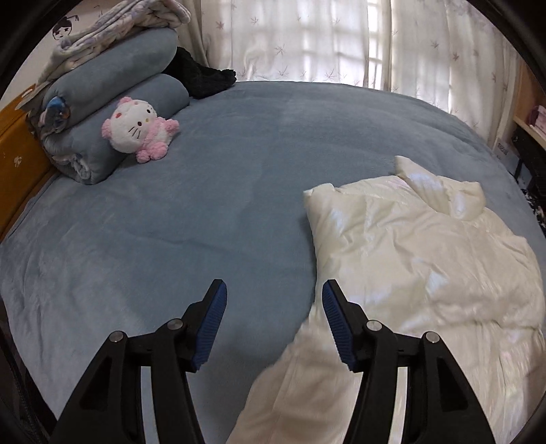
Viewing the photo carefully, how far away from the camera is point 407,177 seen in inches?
11.73

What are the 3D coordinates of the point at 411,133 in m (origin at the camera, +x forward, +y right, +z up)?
(0.508, 0.445, 0.314)

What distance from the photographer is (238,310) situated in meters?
0.240

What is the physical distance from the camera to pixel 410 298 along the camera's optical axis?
0.654 ft

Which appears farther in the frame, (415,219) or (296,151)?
(296,151)

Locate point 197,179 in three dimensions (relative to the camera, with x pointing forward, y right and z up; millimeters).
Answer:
(414, -156, 110)

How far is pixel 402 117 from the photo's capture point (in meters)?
0.587

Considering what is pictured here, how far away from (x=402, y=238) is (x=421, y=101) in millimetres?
1078

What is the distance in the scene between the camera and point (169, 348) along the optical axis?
0.060 meters

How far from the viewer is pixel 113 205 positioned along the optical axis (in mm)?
393

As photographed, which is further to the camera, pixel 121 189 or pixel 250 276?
pixel 121 189

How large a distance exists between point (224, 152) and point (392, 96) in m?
0.929

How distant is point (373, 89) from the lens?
2.765 feet

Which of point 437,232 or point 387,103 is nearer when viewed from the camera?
point 437,232

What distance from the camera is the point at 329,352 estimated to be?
0.550 feet

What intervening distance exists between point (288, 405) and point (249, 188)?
1.119 ft

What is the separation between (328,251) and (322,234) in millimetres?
26

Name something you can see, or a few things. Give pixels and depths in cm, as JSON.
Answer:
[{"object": "blue bed", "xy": [171, 219], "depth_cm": 34.8}]
